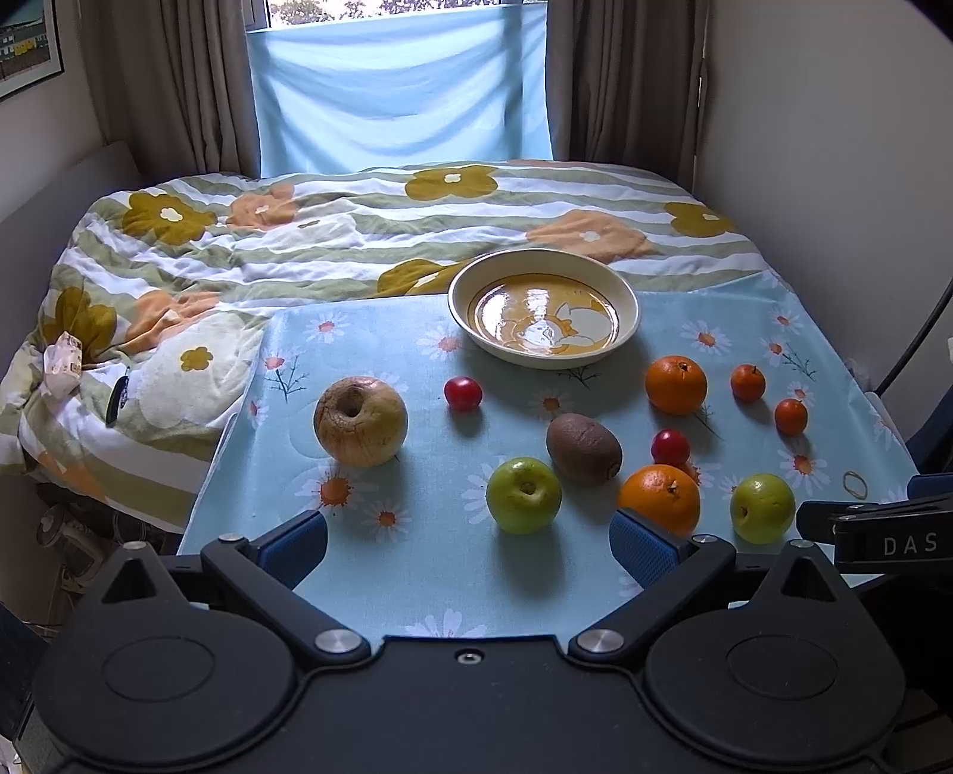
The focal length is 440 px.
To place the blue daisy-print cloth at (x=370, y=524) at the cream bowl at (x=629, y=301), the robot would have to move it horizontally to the right in the image.
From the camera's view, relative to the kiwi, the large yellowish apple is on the left.
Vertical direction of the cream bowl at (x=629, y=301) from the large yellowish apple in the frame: up
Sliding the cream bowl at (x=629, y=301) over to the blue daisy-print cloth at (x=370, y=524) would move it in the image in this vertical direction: down.
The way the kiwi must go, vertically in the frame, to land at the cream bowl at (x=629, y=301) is up.
